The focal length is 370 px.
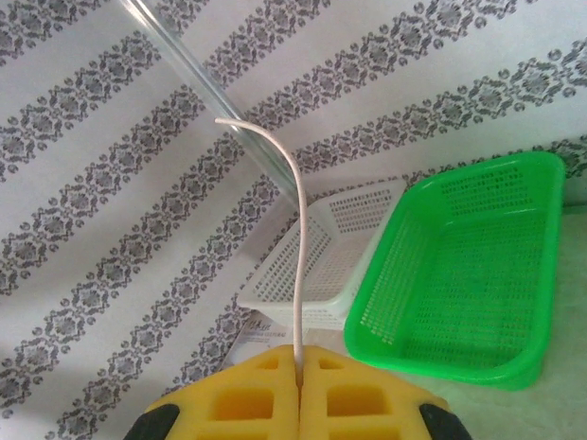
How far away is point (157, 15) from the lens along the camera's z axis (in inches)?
29.89

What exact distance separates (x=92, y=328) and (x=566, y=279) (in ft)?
2.497

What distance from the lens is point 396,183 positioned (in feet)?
2.473

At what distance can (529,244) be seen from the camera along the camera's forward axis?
0.556 m

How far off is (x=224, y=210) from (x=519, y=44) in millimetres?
621

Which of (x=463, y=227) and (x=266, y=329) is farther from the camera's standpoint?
(x=266, y=329)

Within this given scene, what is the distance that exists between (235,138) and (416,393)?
33.90 inches

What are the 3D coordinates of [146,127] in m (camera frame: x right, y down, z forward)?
(-0.301, -0.189, 0.759)

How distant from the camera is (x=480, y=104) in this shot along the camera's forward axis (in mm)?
554

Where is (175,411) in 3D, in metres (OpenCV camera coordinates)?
(-0.020, 0.032, 0.061)

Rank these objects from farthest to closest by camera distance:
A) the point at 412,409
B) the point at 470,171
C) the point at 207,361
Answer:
1. the point at 207,361
2. the point at 470,171
3. the point at 412,409

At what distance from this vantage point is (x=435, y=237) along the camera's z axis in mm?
691

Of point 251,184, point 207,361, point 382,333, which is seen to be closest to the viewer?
point 382,333

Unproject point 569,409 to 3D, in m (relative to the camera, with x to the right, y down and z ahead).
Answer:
(0.292, 0.200, 0.388)

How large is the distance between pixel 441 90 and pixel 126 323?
691 mm

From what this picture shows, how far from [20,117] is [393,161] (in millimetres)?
672

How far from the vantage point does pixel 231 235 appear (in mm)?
861

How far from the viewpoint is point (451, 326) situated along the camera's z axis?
54.4 centimetres

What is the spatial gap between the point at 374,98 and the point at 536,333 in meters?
0.440

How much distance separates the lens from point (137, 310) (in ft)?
2.369

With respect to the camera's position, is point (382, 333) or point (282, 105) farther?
point (282, 105)

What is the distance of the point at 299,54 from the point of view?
2.163 ft

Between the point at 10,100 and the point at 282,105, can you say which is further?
the point at 282,105
